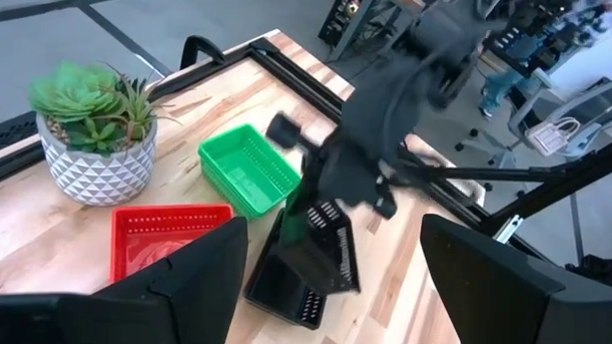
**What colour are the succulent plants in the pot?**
Green

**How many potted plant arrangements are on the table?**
There is one potted plant arrangement on the table.

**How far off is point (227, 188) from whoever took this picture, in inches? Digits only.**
20.1

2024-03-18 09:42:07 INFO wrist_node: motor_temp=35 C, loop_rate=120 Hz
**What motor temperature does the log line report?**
35 C

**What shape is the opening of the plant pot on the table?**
Round

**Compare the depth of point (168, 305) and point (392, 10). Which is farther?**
point (392, 10)

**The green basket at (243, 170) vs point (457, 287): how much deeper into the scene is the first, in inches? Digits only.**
20.3

